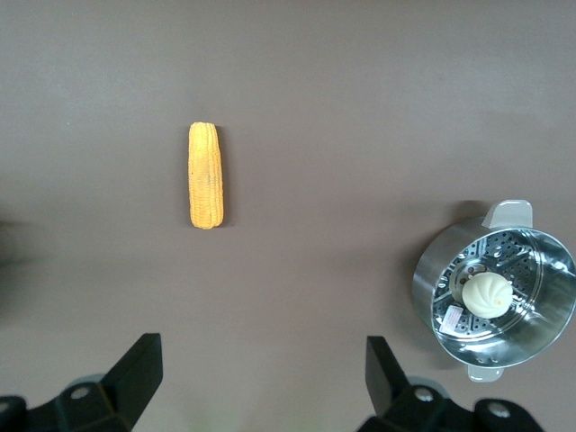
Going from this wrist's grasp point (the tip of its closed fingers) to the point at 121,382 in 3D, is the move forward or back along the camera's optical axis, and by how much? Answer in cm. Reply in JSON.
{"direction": "back", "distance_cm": 5.0}

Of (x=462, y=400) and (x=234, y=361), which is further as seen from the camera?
(x=462, y=400)

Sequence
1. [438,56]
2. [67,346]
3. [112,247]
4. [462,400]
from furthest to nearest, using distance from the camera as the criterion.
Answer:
1. [462,400]
2. [67,346]
3. [112,247]
4. [438,56]

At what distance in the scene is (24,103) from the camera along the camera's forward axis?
0.497 meters

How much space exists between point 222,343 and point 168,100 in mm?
411

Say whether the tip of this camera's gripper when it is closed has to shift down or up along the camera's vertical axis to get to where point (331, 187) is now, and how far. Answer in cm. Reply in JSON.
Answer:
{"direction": "up", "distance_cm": 10.7}

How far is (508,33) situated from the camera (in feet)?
1.674

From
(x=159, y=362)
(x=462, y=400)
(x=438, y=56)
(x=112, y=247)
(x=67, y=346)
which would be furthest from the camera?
(x=462, y=400)

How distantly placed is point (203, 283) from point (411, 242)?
35.4cm

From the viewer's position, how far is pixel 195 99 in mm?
509

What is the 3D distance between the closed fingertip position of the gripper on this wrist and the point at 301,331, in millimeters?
473

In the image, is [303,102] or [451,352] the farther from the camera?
[451,352]

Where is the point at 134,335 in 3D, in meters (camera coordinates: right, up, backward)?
(-0.269, -0.204, -0.598)

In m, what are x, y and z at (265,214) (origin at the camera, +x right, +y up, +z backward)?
(-0.040, 0.004, -0.557)

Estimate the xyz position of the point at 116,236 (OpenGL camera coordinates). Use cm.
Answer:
(-27.7, -3.0, -55.3)

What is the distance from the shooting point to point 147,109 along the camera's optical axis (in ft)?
1.668

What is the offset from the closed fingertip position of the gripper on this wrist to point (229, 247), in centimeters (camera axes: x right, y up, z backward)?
(-8.7, 1.1, -40.4)

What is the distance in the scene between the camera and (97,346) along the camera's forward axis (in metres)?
0.599

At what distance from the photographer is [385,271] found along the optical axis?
23.37 inches

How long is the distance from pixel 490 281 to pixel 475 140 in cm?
23.1

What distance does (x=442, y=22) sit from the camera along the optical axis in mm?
502

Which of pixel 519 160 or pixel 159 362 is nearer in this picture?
pixel 159 362

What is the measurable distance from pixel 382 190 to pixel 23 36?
1.835ft

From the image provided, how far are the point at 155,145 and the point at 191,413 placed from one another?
0.490 m

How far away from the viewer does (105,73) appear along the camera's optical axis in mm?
493

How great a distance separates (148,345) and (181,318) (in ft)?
1.617

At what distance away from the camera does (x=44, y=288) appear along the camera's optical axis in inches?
22.33
